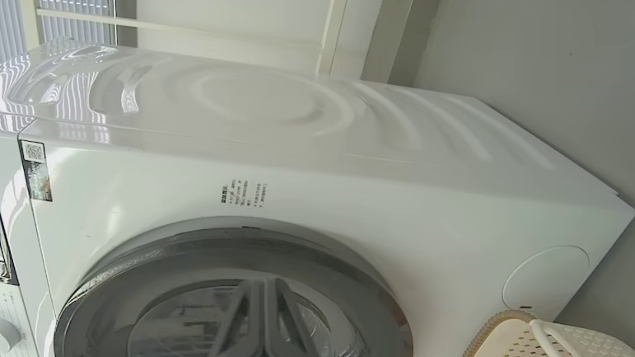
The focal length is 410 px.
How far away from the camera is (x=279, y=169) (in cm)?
41.3

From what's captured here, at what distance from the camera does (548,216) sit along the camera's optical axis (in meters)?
0.483

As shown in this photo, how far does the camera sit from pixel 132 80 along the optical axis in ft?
1.863

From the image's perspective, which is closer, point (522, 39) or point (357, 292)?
point (357, 292)

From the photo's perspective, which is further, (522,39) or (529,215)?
(522,39)

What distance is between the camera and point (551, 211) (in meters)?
0.480

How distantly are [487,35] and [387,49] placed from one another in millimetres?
330

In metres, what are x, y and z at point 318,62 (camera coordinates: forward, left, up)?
(1.199, 0.004, 0.325)

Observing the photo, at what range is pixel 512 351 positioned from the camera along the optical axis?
0.542 m

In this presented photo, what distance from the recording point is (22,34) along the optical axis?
1159 millimetres

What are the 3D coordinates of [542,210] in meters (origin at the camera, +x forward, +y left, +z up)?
(0.478, -0.240, -0.036)

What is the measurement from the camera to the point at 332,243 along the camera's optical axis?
0.441 meters

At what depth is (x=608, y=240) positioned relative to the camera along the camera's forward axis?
51.2 cm

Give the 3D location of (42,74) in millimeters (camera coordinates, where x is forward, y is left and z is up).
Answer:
(528, 385, 149)

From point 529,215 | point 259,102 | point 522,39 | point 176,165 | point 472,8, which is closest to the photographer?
point 176,165

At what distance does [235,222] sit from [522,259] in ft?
1.110

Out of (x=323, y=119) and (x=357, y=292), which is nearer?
(x=357, y=292)

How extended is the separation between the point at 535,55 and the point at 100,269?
2.421ft

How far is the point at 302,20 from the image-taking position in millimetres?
1242

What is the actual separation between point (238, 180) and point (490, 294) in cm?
34.8

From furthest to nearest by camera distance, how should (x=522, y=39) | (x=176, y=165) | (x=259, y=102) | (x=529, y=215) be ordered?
(x=522, y=39)
(x=259, y=102)
(x=529, y=215)
(x=176, y=165)

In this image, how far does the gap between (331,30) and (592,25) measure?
0.659 m

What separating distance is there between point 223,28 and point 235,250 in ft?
3.255
